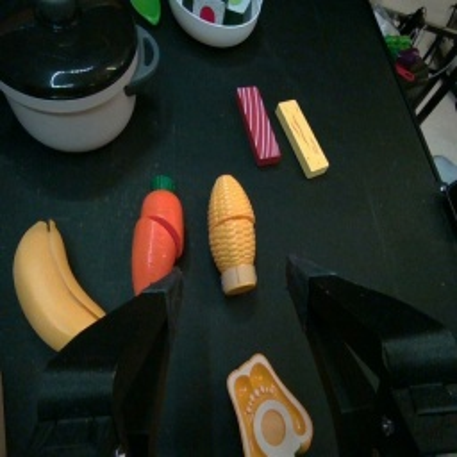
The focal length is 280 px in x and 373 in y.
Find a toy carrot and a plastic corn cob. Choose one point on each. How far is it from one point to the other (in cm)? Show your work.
Toy carrot: pixel (157, 236), depth ≈ 20.1 cm
Plastic corn cob: pixel (232, 231), depth ≈ 21.4 cm
Gap in the image plane ≈ 5.4 cm
Depth gap = 21.4 − 20.1 = 1.3 cm
Straight-line distance = √(gap in the image plane² + depth gap²) = √(5.4² + 1.3²) = 5.6 cm
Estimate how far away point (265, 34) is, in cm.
36.9
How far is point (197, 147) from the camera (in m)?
0.28
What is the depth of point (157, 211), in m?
0.21
